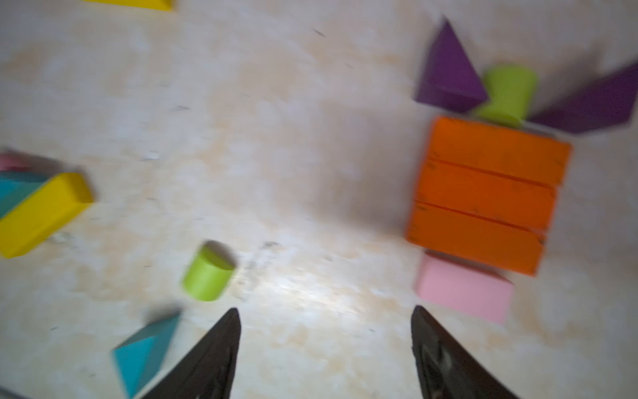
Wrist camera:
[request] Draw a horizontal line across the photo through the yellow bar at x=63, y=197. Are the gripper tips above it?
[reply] no
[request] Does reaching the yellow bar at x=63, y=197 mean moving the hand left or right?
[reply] left
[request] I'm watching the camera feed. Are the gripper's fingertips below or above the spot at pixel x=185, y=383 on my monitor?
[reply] above
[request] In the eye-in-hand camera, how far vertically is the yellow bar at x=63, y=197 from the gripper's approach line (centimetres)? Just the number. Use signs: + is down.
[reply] -0.3
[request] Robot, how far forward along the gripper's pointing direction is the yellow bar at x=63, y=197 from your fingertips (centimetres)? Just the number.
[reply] 10.5
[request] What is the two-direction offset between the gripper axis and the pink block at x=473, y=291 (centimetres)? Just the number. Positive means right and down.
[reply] 11.1, 4.2
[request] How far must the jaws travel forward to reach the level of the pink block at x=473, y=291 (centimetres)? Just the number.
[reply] 5.5
